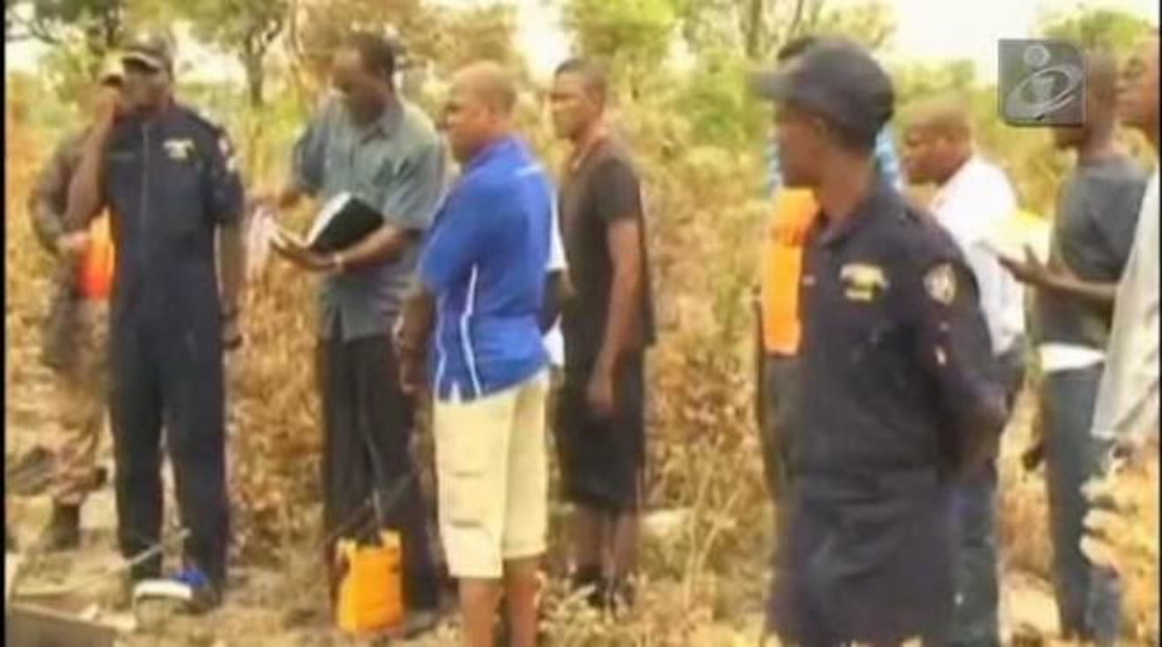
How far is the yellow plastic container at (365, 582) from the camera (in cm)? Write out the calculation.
Edges: (382, 529), (384, 630)
Real span ≈ 23.7 cm
Span in the image = √((384 - 382)² + (630 - 529)²) = 101 px
Focal length ≈ 3070 px
Depth = focal length · real span / span in the image = 3070 · 23.7 / 101 = 720.4 cm
